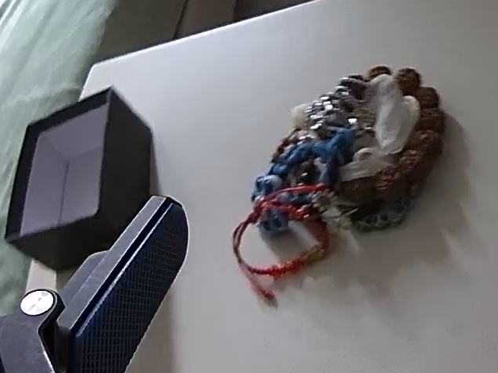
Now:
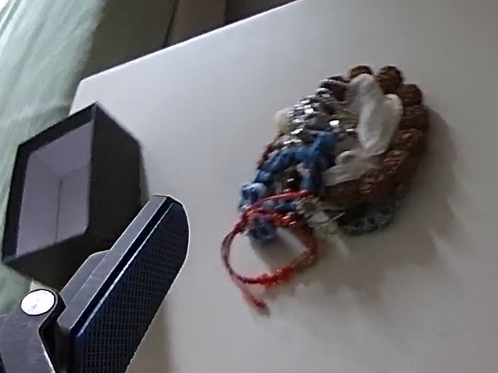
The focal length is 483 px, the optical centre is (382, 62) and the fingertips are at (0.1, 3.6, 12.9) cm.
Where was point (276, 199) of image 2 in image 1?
[291, 192]
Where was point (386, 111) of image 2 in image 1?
[404, 112]
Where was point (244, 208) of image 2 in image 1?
[257, 199]
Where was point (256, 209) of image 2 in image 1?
[270, 201]
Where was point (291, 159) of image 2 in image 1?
[309, 154]
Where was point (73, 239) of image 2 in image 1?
[81, 221]
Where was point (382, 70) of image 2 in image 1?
[401, 72]
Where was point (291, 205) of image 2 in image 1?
[305, 198]
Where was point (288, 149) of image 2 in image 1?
[304, 144]
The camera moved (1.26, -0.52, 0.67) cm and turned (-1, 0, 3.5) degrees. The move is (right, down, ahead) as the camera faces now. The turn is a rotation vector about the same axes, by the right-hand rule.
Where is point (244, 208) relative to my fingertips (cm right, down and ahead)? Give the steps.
Match in image 1: (257, 199)
Lens distortion: too large to triangulate
Depth ≈ 28.2 cm
Right of the camera ≈ -8.6 cm
Down from the camera ≈ 9.1 cm
From the fingertips = (right, down, depth) - fingertips = (-8.6, 9.1, 28.2) - (0.1, 3.6, 12.9) = (-8.7, 5.5, 15.3) cm
Between the fingers? no
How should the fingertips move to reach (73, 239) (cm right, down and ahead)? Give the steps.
Match in image 1: (81, 221)
Lens distortion: too large to triangulate
Depth ≈ 25.1 cm
Right of the camera ≈ -20.1 cm
Down from the camera ≈ 11.5 cm
From the fingertips = (right, down, depth) - fingertips = (-20.1, 11.5, 25.1) - (0.1, 3.6, 12.9) = (-20.2, 7.9, 12.2) cm
Between the fingers? no
